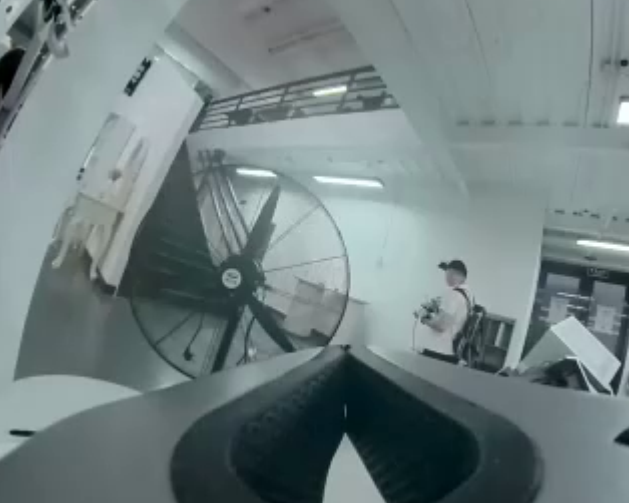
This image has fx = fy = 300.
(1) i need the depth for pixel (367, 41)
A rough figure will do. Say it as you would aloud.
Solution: one hundred sixty-five centimetres
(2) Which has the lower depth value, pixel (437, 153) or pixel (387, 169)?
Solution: pixel (437, 153)
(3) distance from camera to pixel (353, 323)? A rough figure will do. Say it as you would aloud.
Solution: three hundred sixty-seven centimetres
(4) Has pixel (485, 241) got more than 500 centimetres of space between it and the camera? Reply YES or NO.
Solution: NO
